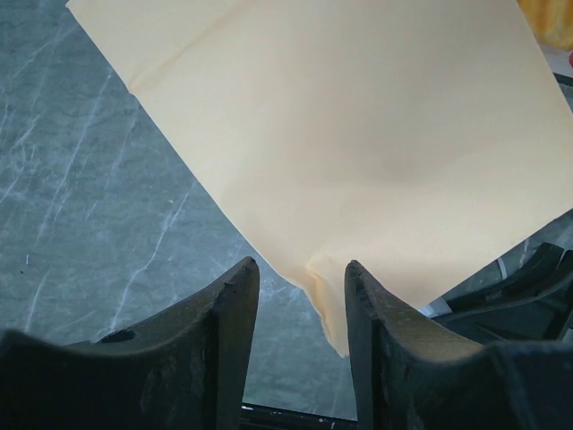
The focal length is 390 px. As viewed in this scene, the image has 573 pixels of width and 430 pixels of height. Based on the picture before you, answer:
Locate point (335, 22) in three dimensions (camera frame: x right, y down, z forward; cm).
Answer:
(2.8, -10.8, 21.5)

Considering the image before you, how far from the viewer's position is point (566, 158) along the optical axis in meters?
0.222

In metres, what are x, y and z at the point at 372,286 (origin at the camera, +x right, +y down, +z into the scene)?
(0.023, 0.019, 0.104)

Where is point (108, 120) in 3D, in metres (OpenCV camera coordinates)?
(-0.156, -0.083, 0.352)

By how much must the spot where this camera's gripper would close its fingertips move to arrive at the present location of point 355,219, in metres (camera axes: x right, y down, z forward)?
(0.038, -0.016, 0.093)

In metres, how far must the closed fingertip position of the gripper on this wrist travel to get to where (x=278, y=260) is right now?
0.097

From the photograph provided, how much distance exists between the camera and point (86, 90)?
35.0 centimetres

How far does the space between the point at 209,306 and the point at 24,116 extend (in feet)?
1.194

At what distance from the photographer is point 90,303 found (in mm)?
389

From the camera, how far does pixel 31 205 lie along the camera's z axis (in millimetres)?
379

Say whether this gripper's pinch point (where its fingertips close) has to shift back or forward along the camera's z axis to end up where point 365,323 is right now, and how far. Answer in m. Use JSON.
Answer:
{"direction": "back", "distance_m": 0.066}

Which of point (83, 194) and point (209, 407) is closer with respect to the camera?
point (209, 407)

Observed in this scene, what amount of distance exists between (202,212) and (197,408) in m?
0.293

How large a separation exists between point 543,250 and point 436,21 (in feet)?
0.649

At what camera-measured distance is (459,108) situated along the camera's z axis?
0.743 ft

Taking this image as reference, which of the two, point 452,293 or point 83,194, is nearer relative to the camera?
point 452,293

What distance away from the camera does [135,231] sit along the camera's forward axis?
36.9 centimetres

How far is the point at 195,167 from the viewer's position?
23.5cm

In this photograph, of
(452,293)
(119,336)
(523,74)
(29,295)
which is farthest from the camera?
(29,295)

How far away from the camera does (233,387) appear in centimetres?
9.9

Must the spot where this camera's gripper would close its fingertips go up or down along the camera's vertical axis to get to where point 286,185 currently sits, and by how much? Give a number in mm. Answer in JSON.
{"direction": "up", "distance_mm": 36}

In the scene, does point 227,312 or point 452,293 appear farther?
point 452,293

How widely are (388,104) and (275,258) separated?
0.118m

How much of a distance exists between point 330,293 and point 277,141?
0.100 meters

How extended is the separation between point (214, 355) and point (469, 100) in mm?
214

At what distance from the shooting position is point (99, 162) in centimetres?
36.1

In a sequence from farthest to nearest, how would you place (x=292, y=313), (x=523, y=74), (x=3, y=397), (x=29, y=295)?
(x=29, y=295) → (x=292, y=313) → (x=523, y=74) → (x=3, y=397)
